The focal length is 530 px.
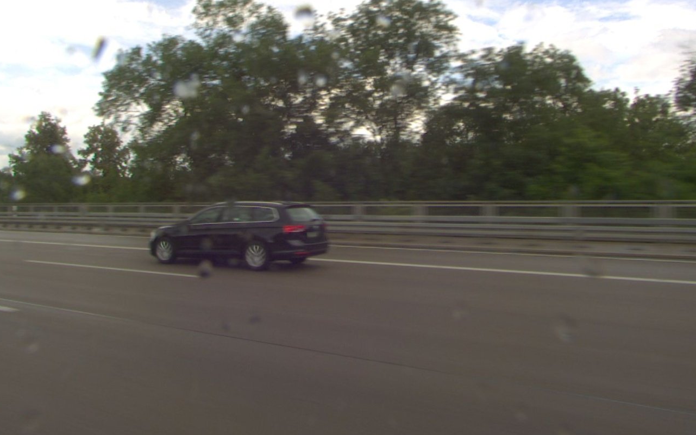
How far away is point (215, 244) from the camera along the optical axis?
1194 cm

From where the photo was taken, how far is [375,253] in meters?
15.2

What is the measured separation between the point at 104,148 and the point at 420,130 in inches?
1838

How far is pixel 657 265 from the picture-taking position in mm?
12377

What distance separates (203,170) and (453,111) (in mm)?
16403

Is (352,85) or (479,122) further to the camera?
(479,122)

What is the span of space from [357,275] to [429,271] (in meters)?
1.74

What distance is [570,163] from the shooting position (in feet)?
91.5

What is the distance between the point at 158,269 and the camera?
1120 cm

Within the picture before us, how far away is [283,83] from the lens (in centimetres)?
2553

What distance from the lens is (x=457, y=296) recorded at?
8.35 meters

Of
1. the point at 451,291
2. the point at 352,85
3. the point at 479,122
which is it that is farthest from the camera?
the point at 479,122

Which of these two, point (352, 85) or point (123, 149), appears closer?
point (352, 85)

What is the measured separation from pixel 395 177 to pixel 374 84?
4934mm

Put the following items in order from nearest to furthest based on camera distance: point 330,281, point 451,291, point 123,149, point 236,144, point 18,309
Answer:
point 18,309 → point 451,291 → point 330,281 → point 236,144 → point 123,149

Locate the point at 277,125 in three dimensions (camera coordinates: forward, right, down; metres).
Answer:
(24.88, -3.35, -4.16)

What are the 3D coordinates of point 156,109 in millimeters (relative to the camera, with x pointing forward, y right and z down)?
(35884, -13281, -7179)

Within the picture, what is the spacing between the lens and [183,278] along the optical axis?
1001 centimetres

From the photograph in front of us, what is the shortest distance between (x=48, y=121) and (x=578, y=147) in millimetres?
59814

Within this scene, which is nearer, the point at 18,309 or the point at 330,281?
the point at 18,309

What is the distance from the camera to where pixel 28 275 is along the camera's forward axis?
10229 mm

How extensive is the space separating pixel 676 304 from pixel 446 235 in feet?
31.9

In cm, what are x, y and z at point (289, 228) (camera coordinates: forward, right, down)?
(1119, -124, 23)
